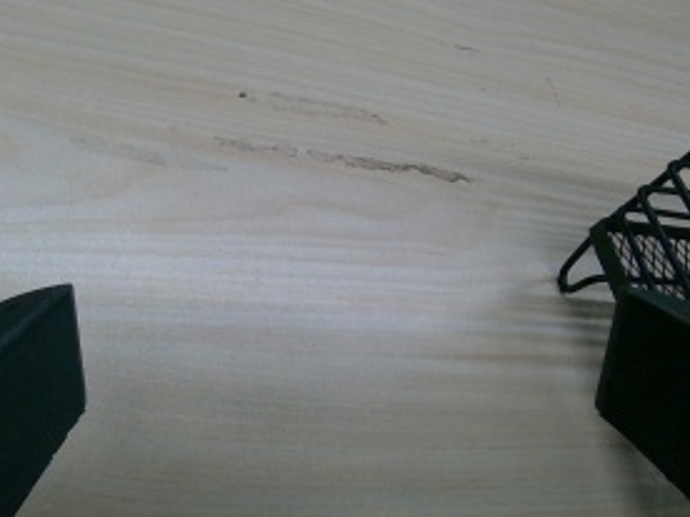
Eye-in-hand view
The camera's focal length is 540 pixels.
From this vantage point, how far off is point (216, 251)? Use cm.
Point (216, 251) sits about 16.4 centimeters away.
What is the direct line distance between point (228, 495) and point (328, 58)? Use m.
That's roughly 0.175 meters.
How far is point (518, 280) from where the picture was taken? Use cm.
Around 20.0 centimeters.
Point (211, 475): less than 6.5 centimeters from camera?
no
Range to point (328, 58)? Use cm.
Roughly 22.8 centimeters from the viewpoint.
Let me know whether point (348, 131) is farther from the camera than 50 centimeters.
no
